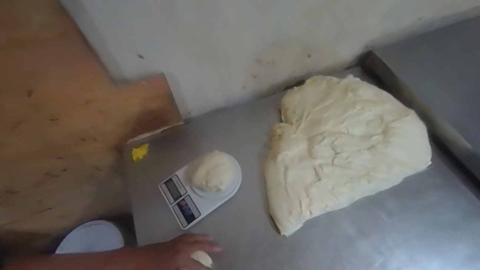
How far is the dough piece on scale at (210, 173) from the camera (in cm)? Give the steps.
Edge pixels: (191, 175), (235, 175)
True size ≈ 11.4 cm
Size in the image = 235 − 191 = 44 px
Focal length ≈ 240 px
Distance = focal length × true size ÷ size in the image = 240 × 11.4 ÷ 44 = 62.2 cm
